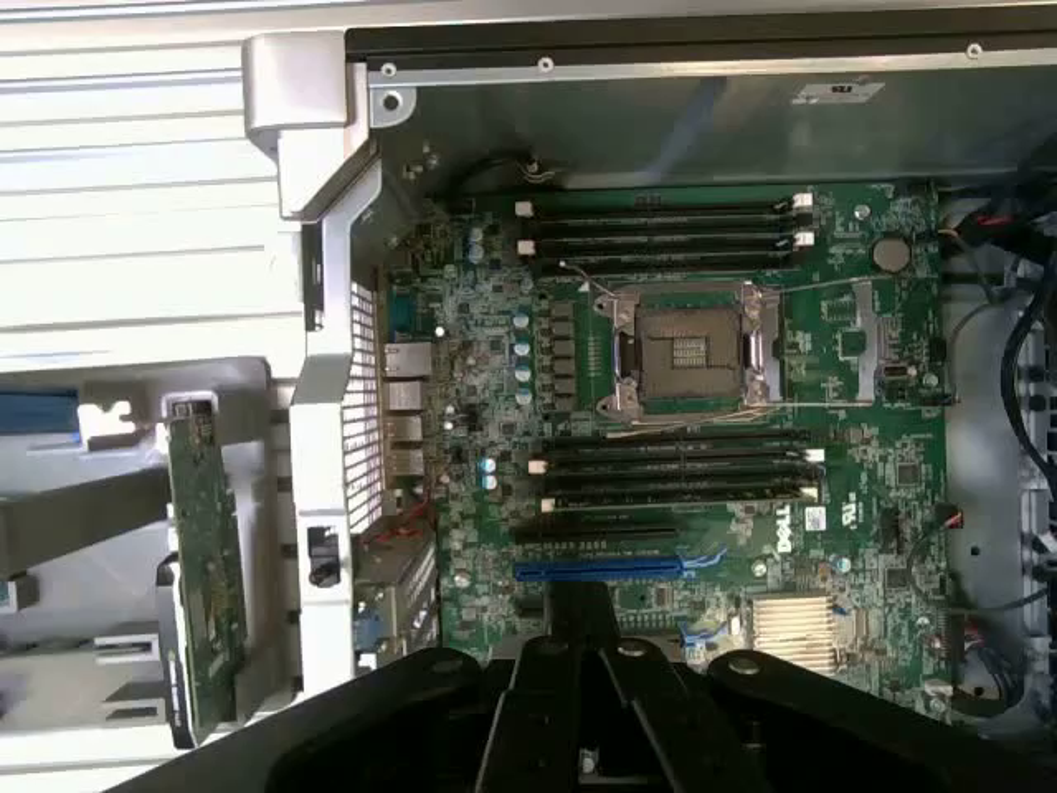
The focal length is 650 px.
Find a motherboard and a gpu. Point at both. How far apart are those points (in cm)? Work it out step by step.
Motherboard: pixel (826, 415), depth ≈ 35.6 cm
Gpu: pixel (207, 564), depth ≈ 31.7 cm
Difference in the image plane ≈ 32.9 cm
Depth difference = 35.6 − 31.7 = 3.9 cm
Distance = √(difference in the image plane² + depth difference²) = √(32.9² + 3.9²) = 33.1 cm
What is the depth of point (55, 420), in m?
0.319
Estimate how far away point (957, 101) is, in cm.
24.8
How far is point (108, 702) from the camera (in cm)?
34.8
